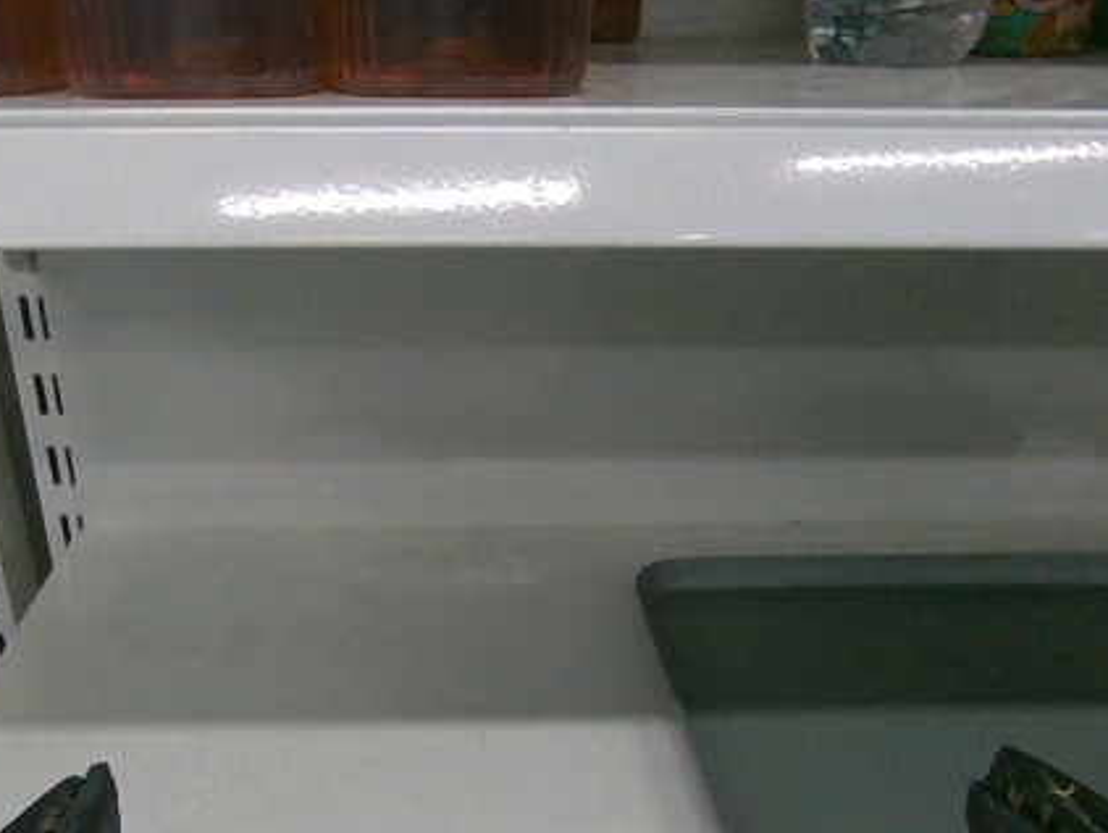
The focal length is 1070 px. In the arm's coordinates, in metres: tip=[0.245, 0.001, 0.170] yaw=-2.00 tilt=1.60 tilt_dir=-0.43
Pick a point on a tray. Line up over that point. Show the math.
Tray: pixel (799, 739)
Going straight down, the gripper lands: below the image
Offset right in the image ≈ 0.161 m
Offset up in the image ≈ 0.324 m
Image right, in the arm's axes = (cos(yaw), sin(yaw)) = (cos(-2.00), sin(-2.00)) = (-0.416, -0.909)
Image up, in the arm's axes = (-sin(yaw), cos(yaw)) = (0.909, -0.416)
Move = offset right × image right + offset up × image up = 0.161 × (-0.416, -0.909) + 0.324 × (0.909, -0.416) = (0.228, -0.281) m
Goal = tip + move = (0.245, 0.001) + (0.228, -0.281) = (0.473, -0.280) m
Length of the move = √(0.228² + (-0.281)²) = 0.362 m
Lined up already (within 0.02 m)? 0.362 ≥ 0.02, so no
